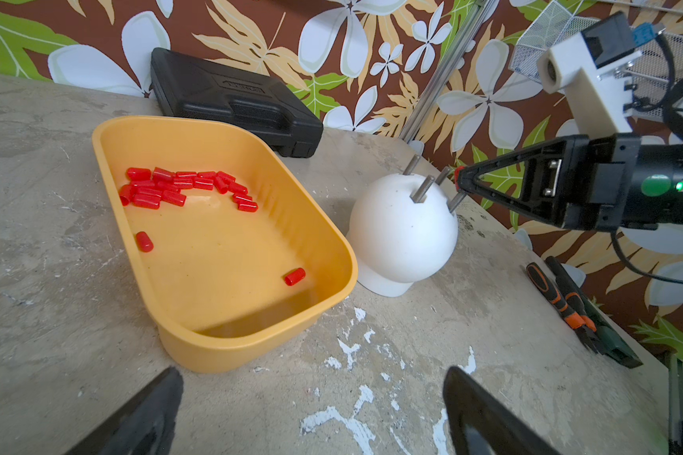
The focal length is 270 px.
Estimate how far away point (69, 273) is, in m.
0.201
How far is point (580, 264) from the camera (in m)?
0.587
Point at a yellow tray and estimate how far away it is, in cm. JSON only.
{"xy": [225, 308], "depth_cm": 22.5}
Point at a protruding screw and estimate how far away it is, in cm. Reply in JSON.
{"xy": [417, 198], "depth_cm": 26.0}
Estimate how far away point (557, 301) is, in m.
0.444
